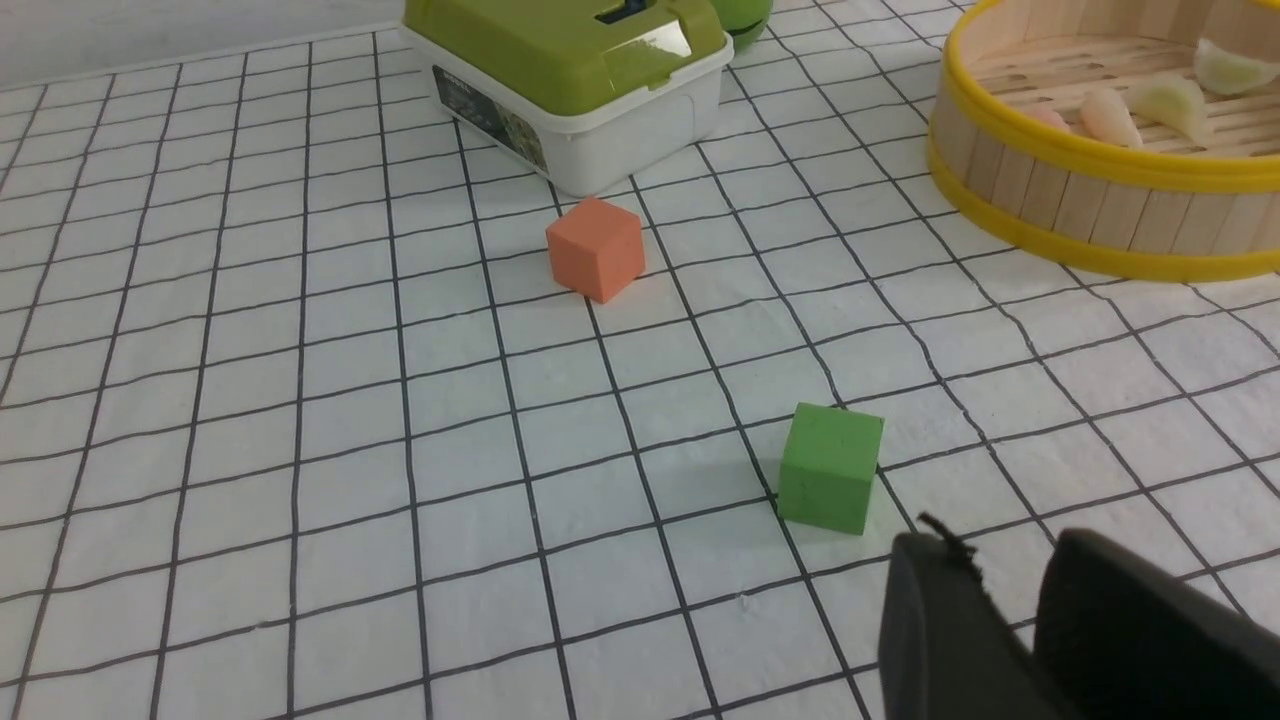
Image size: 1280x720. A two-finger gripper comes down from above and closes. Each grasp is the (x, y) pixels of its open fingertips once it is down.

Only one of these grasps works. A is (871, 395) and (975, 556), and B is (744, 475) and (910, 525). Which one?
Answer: B

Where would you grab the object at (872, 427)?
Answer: [[759, 468], [900, 498]]

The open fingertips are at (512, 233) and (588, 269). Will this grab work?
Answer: No

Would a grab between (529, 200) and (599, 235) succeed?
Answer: No

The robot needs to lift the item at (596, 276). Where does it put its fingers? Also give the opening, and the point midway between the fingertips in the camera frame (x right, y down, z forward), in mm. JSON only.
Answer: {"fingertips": [[536, 245], [664, 284]], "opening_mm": 80, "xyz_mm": [-25, -57, 476]}

